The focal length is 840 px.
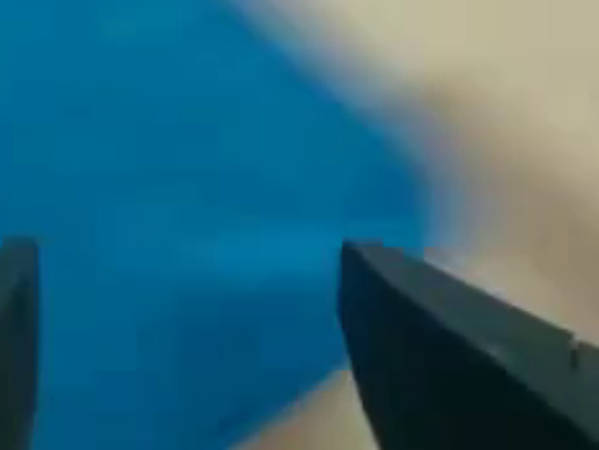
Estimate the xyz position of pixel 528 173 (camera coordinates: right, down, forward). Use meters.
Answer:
(0.043, -0.011, 0.174)

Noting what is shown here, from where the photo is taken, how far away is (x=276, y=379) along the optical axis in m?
0.167

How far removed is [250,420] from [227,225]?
0.038m

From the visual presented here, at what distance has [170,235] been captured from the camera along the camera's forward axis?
0.174 m

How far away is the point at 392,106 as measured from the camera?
17.8 centimetres

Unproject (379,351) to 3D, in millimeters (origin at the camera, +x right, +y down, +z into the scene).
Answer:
(8, 14, 100)

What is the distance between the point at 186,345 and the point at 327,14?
77 mm

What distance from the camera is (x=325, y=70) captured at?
18.0cm

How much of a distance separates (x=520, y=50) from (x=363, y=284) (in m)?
0.095

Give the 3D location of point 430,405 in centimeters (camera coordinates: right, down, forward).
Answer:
(1.2, 1.8, 8.9)

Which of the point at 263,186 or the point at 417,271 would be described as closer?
the point at 417,271

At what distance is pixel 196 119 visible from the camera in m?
0.179

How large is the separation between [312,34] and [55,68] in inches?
2.29

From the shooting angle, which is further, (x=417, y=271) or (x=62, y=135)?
(x=62, y=135)

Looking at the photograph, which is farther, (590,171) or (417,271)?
(590,171)

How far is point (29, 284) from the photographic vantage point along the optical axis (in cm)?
8.8

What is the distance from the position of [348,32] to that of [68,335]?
87 millimetres

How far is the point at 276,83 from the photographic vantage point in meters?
0.180

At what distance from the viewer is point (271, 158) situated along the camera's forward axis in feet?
0.579

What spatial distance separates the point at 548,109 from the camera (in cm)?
17.7
